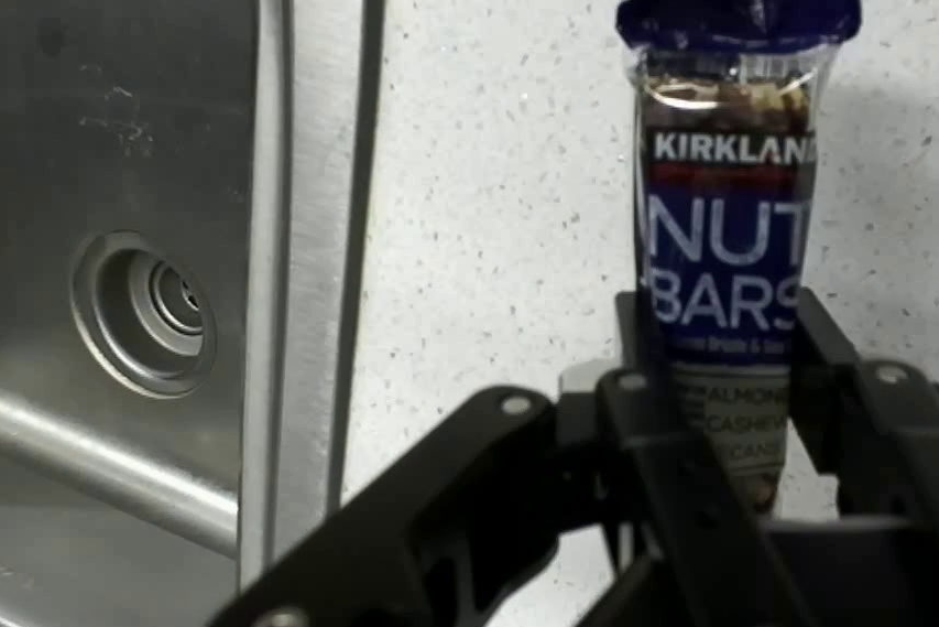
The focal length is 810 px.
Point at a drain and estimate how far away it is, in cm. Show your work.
Location: (144, 317)
Edge pixels: (76, 266), (208, 367)
Size in the image = √((208 − 76)² + (367 − 266)²) = 166 px
True size ≈ 10.8 cm
Depth = focal length × true size / size in the image = 810 × 10.8 / 166 = 52.7 cm
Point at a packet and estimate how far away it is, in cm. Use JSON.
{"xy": [731, 42], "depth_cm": 14.7}
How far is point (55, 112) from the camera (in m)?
0.473
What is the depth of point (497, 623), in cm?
31.4
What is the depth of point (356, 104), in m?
0.257
